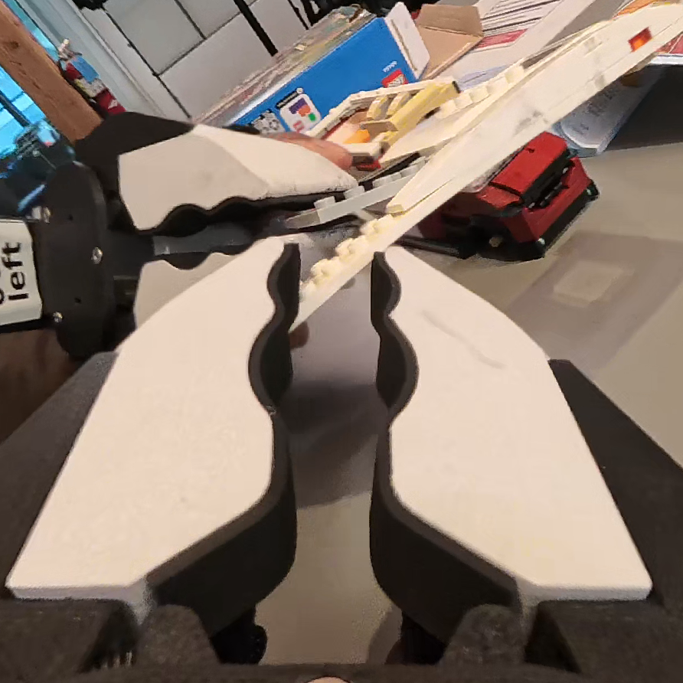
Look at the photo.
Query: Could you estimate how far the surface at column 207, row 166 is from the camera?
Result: Estimated at 171 mm.
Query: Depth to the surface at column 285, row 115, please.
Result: Around 544 mm.
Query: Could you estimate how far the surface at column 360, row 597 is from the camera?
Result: About 209 mm from the camera.
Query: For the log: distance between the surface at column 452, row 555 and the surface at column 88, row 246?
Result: Estimated: 187 mm.
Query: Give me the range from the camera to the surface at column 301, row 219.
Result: I'd say 158 mm.
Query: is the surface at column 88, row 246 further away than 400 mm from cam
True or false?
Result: false
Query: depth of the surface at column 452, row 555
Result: Depth: 69 mm.
